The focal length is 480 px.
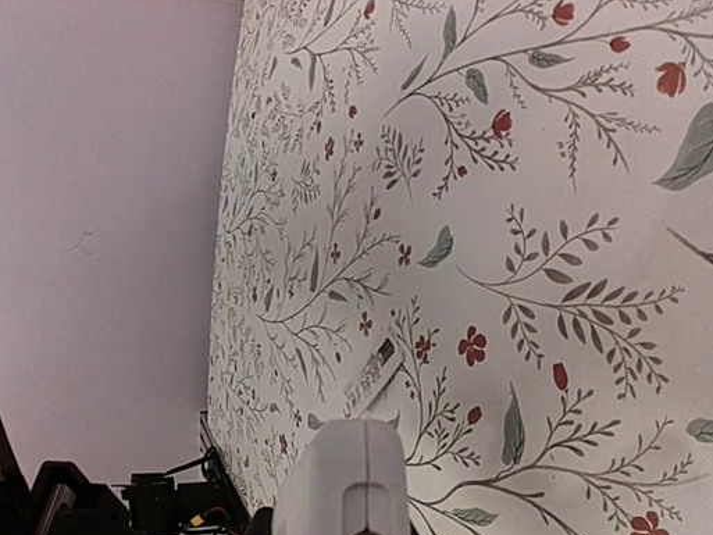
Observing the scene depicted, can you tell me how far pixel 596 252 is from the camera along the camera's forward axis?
5.65 inches

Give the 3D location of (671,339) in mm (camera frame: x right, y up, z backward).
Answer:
(92, -20, -117)

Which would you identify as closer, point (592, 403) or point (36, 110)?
point (592, 403)

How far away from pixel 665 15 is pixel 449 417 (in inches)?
7.14

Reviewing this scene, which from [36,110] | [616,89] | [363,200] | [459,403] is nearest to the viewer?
[616,89]

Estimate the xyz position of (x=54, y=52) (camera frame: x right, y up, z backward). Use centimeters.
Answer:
(-46.5, 34.5, -58.6)

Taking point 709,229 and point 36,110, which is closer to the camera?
point 709,229

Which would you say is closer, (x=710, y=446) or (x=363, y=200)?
(x=710, y=446)

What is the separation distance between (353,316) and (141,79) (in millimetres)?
596

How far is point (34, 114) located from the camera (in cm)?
58.4

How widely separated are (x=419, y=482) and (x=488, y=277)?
10.9cm

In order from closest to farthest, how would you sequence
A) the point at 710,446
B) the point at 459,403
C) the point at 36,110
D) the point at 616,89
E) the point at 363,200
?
the point at 710,446, the point at 616,89, the point at 459,403, the point at 363,200, the point at 36,110

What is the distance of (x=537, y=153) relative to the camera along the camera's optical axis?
0.17 meters

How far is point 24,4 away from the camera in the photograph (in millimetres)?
549

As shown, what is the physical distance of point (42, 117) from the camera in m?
0.59

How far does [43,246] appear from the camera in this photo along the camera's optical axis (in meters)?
0.61

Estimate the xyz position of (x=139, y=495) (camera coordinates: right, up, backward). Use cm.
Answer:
(-25.7, -27.3, -48.2)

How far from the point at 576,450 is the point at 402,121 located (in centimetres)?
18.6

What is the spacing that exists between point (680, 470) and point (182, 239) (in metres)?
0.72

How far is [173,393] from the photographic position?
72.8 centimetres

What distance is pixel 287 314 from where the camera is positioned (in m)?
0.40

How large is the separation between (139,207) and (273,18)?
0.36 metres

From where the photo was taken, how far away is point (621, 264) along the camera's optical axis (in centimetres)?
13.5
